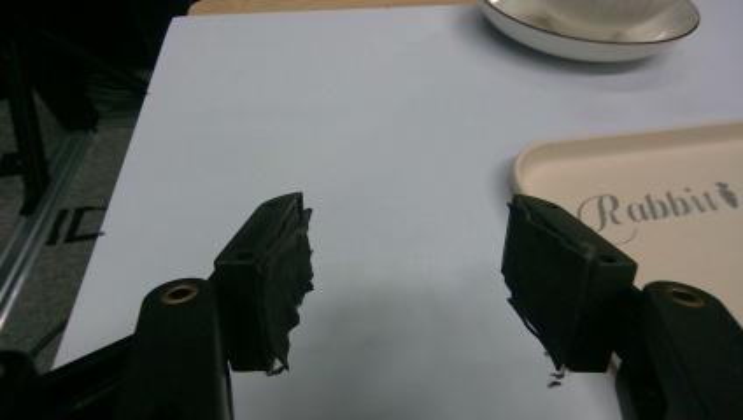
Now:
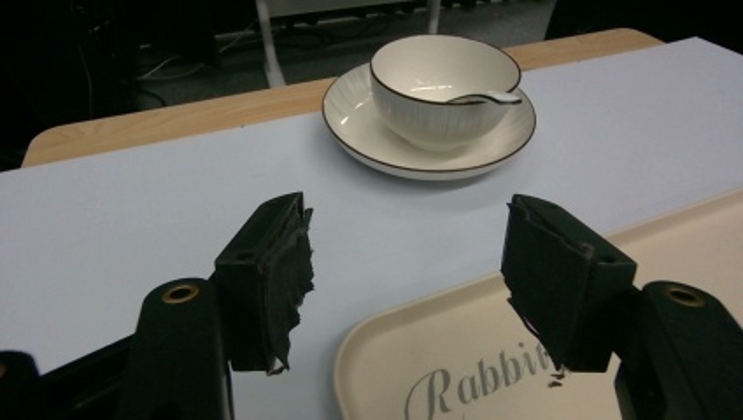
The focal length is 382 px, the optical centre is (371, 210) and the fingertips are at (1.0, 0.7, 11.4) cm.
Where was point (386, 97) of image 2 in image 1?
out of view
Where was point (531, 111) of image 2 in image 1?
[695, 7]
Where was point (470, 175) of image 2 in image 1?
[629, 57]
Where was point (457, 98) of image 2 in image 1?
out of view
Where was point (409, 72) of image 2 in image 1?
out of view
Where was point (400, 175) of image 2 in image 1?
[553, 54]
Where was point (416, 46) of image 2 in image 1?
out of view
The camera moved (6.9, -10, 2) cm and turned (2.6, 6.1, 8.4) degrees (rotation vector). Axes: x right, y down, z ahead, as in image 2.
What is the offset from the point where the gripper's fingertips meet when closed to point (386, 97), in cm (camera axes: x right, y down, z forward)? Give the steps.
Same point in image 1: out of view, so can't triangulate
Depth by eye ≈ 27.2 cm
Right of the camera = (x - centre x) * depth / focal length = (386 - 371) * 27.2 / 382 = 1.1 cm
Down from the camera = (y - centre y) * depth / focal length = (97 - 210) * 27.2 / 382 = -8.0 cm
Offset = (right, down, depth) - fingertips = (1.1, -8.0, 27.2) - (1.0, 0.7, 11.4) = (0.1, -8.7, 15.8) cm
Between the fingers? no
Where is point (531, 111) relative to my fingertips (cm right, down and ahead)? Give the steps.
Same point in image 1: (695, 7)
Lens distortion: small
Corrected for the turn = (695, 7) rotated by (-2.6, -6.1, -8.4) degrees = (597, 5)
Parallax in y = 5 - 111 = -106 px
Pixels from centre = 5 - 210 = -205 px
Depth = (focal length * move down - pixels from centre * move ahead) / parallax = (382 * (-10) - (-205) * 2) / (-106) = (-3820 - (-410)) / (-106) = -3410 / (-106) = 32.2 cm
Right of the camera ≈ 13.6 cm
Down from the camera ≈ -8.5 cm
Offset = (right, down, depth) - fingertips = (13.6, -8.5, 32.2) - (1.0, 0.7, 11.4) = (12.6, -9.2, 20.8) cm
Between the fingers? no
